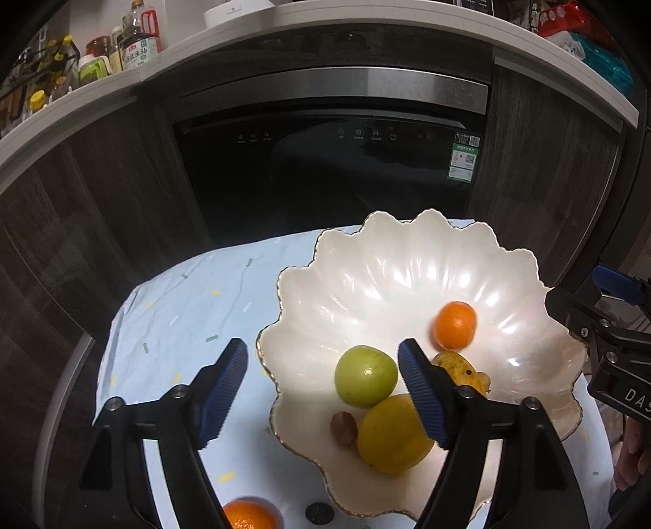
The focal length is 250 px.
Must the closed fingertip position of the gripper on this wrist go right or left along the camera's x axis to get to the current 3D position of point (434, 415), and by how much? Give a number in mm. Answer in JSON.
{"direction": "right", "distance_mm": 39}

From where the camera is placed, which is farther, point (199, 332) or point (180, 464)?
point (199, 332)

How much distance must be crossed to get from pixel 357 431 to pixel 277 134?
1.423 feet

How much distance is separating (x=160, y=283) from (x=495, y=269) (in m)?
0.42

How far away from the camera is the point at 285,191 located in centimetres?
46.7

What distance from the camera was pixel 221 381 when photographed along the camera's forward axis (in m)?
0.08

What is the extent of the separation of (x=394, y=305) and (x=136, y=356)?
0.976 ft

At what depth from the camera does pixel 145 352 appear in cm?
22.6

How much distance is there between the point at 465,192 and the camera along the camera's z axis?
365 millimetres

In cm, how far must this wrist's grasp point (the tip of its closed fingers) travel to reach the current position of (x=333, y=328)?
9.4

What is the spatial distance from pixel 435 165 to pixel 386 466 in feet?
1.32

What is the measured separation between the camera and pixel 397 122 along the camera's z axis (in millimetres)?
316

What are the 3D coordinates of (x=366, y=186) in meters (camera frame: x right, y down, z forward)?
(0.077, -0.159, 0.417)

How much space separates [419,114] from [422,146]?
5.2 cm

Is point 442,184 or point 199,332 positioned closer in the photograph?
point 199,332

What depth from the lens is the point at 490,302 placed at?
0.23 meters

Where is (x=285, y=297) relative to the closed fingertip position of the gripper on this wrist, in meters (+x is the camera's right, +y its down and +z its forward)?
(-0.029, -0.018, 0.070)

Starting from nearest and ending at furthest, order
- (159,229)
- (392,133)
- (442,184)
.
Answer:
1. (392,133)
2. (442,184)
3. (159,229)

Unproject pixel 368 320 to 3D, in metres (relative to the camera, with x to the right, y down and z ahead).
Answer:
(0.045, 0.043, 0.240)

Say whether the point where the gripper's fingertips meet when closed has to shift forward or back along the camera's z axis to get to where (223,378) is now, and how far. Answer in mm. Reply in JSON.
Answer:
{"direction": "back", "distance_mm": 48}

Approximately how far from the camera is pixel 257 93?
0.32 meters

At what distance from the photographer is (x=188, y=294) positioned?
28.3 cm

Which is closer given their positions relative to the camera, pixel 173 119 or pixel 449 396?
pixel 449 396

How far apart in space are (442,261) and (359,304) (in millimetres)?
105

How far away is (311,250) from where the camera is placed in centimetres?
32.2

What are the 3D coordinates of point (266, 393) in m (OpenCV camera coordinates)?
(-0.050, 0.104, 0.202)

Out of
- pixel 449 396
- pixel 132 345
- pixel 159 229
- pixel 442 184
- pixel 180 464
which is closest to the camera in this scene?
pixel 180 464
